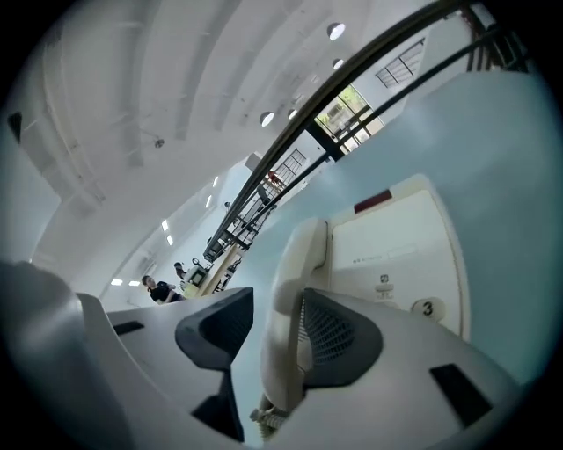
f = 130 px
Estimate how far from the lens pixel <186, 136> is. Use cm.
Its depth is about 297.8 cm.
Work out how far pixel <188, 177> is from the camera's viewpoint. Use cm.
Looks like 308.8 cm.
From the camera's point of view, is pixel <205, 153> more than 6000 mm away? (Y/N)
N.
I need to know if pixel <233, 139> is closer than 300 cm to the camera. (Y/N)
N.
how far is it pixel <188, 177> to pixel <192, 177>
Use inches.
Looks like 3.9 in.
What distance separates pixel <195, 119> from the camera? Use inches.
The depth is 108.3 in.
